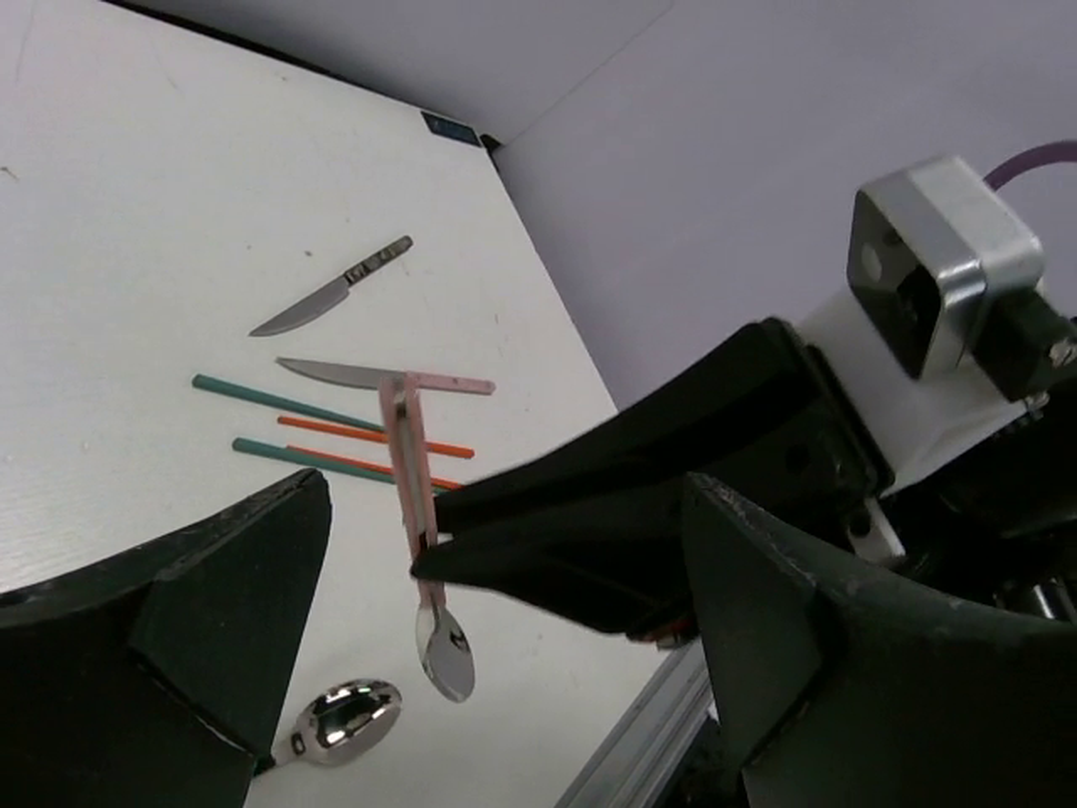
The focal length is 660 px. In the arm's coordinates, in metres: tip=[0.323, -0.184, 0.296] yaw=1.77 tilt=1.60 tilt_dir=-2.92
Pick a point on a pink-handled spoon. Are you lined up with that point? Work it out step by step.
Pink-handled spoon: at (409, 478)
Where the gripper would land, going straight down: (53, 728)
Error right in the image ~ -0.007 m (measured parallel to the ground, though from here the point appears right of the landing spot)
Error up in the image ~ 0.010 m
Image right, in the arm's axes = (cos(yaw), sin(yaw)) = (cos(1.77), sin(1.77)) = (-0.198, 0.980)
Image up, in the arm's axes = (-sin(yaw), cos(yaw)) = (-0.980, -0.198)
Move = error right * image right + error up * image up = -0.007 * (-0.198, 0.980) + 0.010 * (-0.980, -0.198) = (-0.008, -0.009) m
New position = tip + move = (0.323, -0.184) + (-0.008, -0.009) = (0.315, -0.193) m
Length of the move = sqrt((-0.008)**2 + (-0.009)**2) = 0.012 m
Lined up (within 0.02 m)? 0.012 < 0.02, so yes
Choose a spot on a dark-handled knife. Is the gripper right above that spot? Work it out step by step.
Dark-handled knife: at (328, 303)
Where the gripper would land, going straight down: (53, 728)
Error right in the image ~ 0.058 m
Error up in the image ~ 0.337 m
Image right, in the arm's axes = (cos(yaw), sin(yaw)) = (cos(1.77), sin(1.77)) = (-0.198, 0.980)
Image up, in the arm's axes = (-sin(yaw), cos(yaw)) = (-0.980, -0.198)
Move = error right * image right + error up * image up = 0.058 * (-0.198, 0.980) + 0.337 * (-0.980, -0.198) = (-0.342, -0.010) m
New position = tip + move = (0.323, -0.184) + (-0.342, -0.010) = (-0.019, -0.194) m
Length of the move = sqrt((-0.342)**2 + (-0.010)**2) = 0.342 m
Lined up (within 0.02 m)? 0.342 >= 0.02, so no
